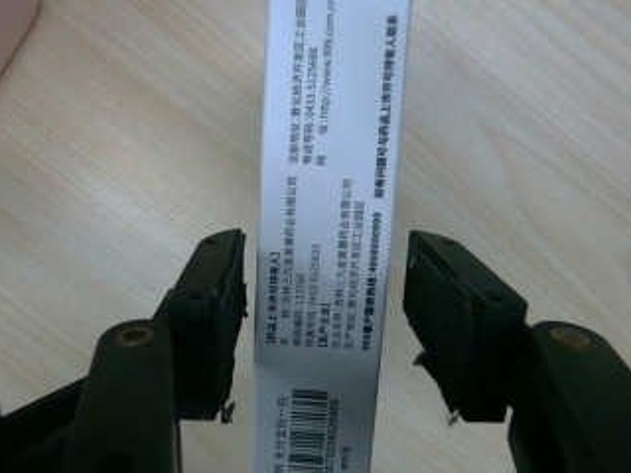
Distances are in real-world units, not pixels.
Euclidean distance the spot at pixel (137, 251) to the spot at pixel (294, 292): 0.115 metres
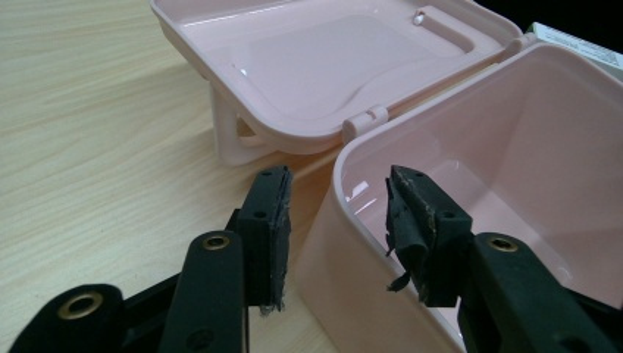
Euclidean distance the spot at pixel (451, 159) to the spot at pixel (33, 133): 0.351 metres
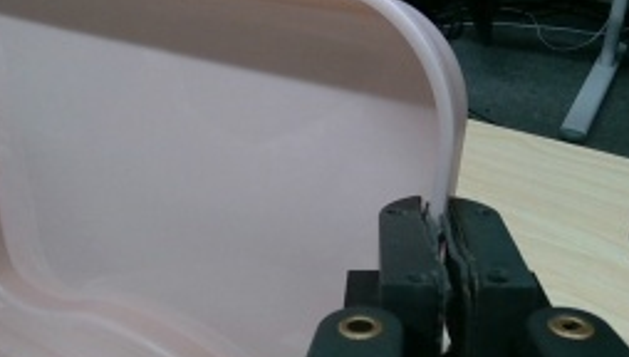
Euclidean distance the spot at pixel (238, 68) to the spot at pixel (246, 234): 0.051 metres
